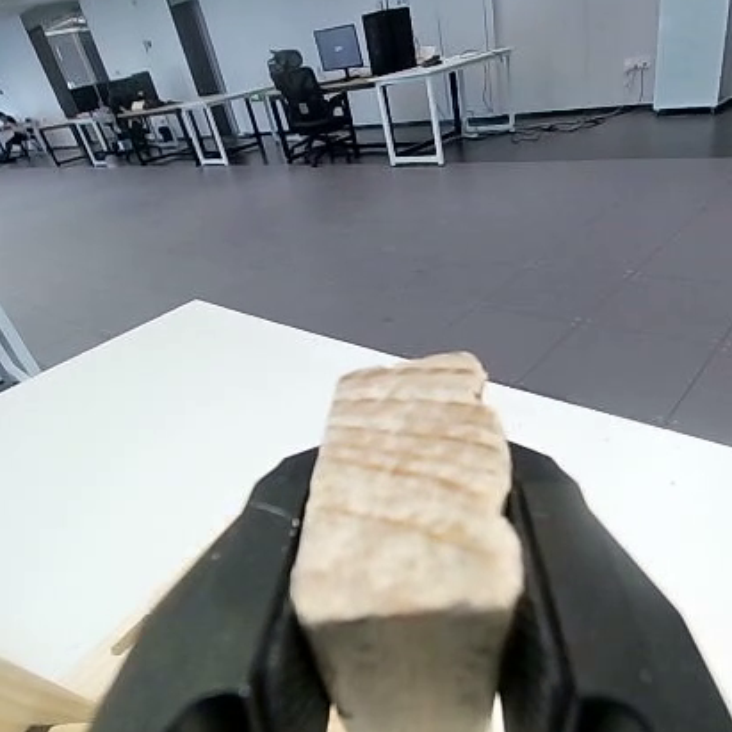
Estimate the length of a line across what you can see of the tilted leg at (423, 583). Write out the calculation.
Real span ~ 2.6 cm
Edges: (291, 583), (522, 583)
Span in pixels = 522 - 291 = 231 px
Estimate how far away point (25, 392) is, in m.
0.676
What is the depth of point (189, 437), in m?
0.525
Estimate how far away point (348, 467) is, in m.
0.074
